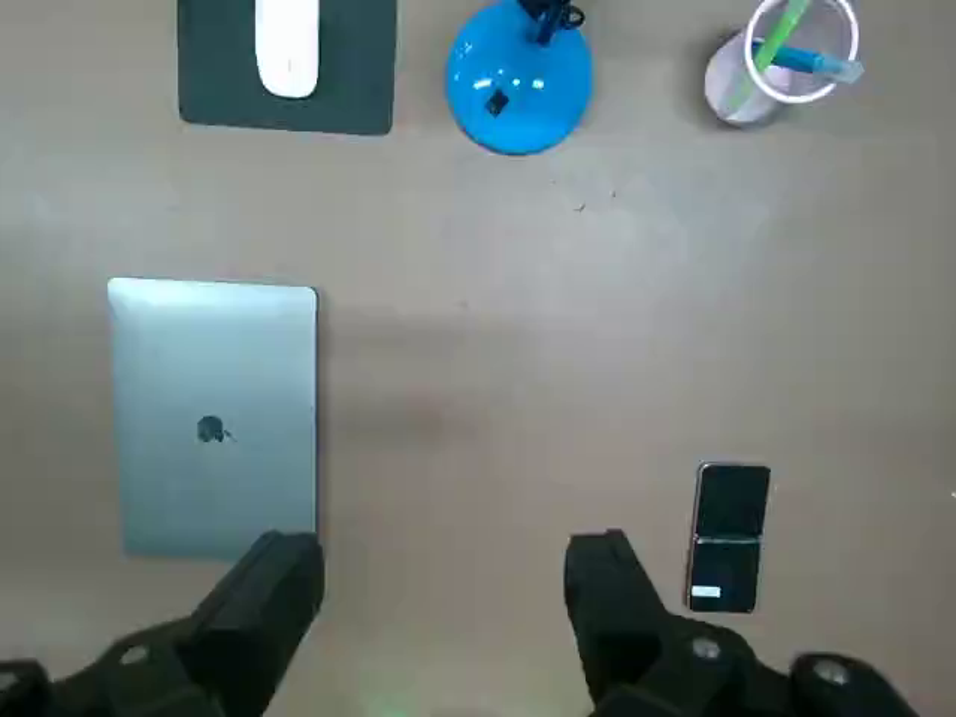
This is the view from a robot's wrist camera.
Q1. Poking the laptop near column 214, row 359 so it drifts toward the black phone near column 732, row 492: left or right side, as the camera sees it?
A1. left

Q2. Which direction, left or right in the image, do you nudge the black phone near column 732, row 492 to move it farther from the laptop near column 214, row 359?
A2. right

Q3. Which of the black phone near column 732, row 492 or the laptop near column 214, row 359 leaves more empty space between itself and the bottom of the image?
A3. the laptop

Q4. Ranked by vertical place in the image, with rank 1 nearest the top edge, which of the laptop near column 214, row 359 or the black phone near column 732, row 492 has the lower-numbered rank?
A4. the laptop

